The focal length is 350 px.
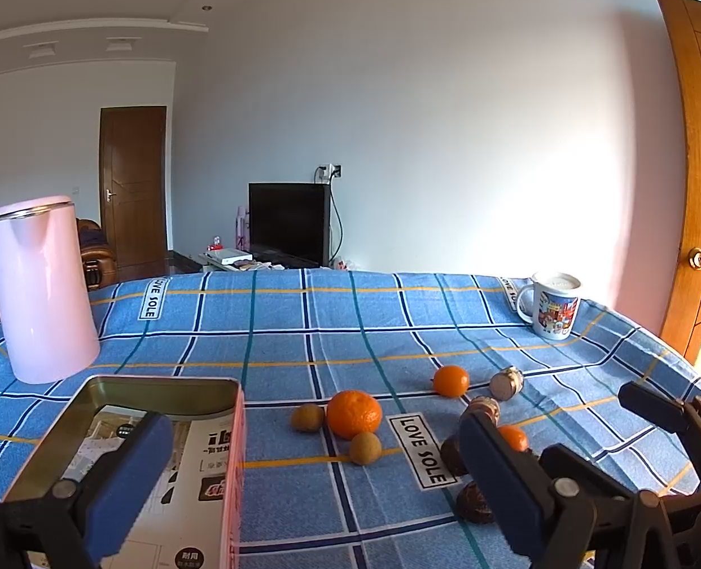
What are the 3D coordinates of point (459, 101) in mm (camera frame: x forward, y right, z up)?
(1281, 481, 786)

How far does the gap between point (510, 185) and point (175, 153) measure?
3.92 m

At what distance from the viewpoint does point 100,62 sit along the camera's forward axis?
2.70 meters

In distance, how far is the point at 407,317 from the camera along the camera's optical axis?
528 millimetres

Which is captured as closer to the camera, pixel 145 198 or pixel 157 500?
pixel 157 500

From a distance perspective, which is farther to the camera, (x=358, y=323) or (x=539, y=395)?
(x=358, y=323)

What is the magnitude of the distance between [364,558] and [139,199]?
15.035 feet

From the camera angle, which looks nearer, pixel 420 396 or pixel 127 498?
pixel 127 498

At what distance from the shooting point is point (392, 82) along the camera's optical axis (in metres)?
1.48

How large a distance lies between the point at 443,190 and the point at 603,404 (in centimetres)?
124.1

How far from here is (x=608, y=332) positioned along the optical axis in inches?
18.29

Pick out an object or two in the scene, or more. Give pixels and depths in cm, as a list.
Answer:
- pink kettle [42,292]: 27.1 cm
- printed mug [556,306]: 49.6 cm
- pink open tin box [189,495]: 19.0 cm

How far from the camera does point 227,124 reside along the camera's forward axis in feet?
8.75

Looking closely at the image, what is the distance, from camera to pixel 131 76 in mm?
3091

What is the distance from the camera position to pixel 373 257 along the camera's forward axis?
1786mm

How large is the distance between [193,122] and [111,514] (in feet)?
13.02

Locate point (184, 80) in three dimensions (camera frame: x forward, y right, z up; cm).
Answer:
(326.4, -187.9, 251.6)

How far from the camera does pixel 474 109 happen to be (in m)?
1.24
